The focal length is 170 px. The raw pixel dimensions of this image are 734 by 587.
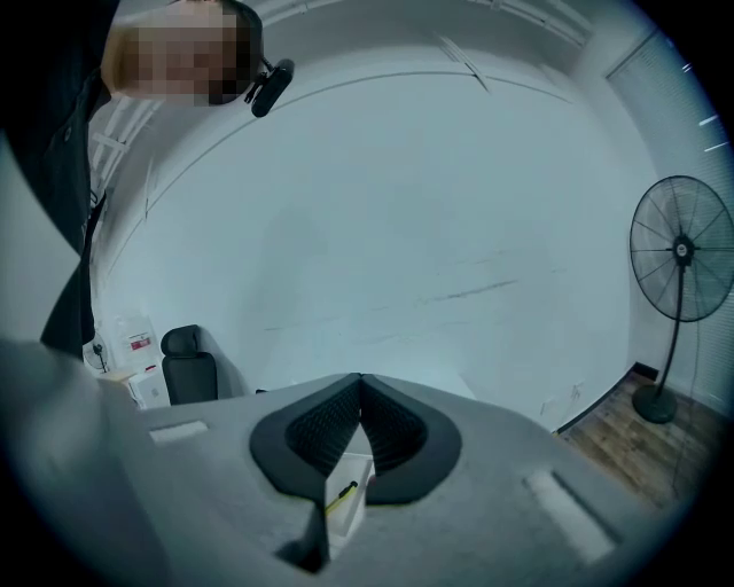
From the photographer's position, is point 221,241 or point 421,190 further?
point 221,241

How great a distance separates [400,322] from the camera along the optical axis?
0.599 m

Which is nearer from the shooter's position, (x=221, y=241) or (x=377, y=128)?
(x=377, y=128)

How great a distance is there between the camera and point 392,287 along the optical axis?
595 millimetres

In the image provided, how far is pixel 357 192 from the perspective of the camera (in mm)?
586

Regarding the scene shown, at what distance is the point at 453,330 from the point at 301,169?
0.868 m

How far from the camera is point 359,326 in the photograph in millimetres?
618

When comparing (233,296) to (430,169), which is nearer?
(430,169)

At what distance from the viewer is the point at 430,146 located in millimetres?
535

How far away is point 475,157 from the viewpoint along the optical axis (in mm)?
515

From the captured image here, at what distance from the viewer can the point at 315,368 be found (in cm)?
64.9

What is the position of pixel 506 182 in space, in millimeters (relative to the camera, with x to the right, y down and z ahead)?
(572, -426, 506)

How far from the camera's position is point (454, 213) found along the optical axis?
549 millimetres

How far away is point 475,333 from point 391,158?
28.57 inches

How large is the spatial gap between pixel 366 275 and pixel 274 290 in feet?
1.220

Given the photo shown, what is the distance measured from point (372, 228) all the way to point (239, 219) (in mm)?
602

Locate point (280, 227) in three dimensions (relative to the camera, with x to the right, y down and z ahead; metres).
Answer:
(-0.327, -0.247, 0.631)
